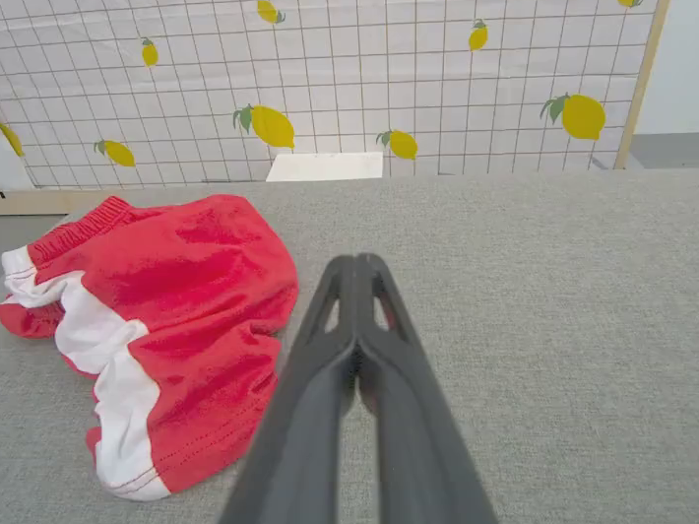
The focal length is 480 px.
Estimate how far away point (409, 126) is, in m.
0.935
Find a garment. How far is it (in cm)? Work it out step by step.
Pixel: (155, 286)
Endpoints: (89, 375), (287, 253)
Apparent span = sqrt((287 - 89)^2 + (375 - 253)^2) = 233 px
Physical span ≈ 13.9 cm
Depth = focal length * physical span / apparent span = 480 * 13.9 / 233 = 28.6 cm
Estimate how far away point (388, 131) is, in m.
0.946
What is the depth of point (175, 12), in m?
0.845
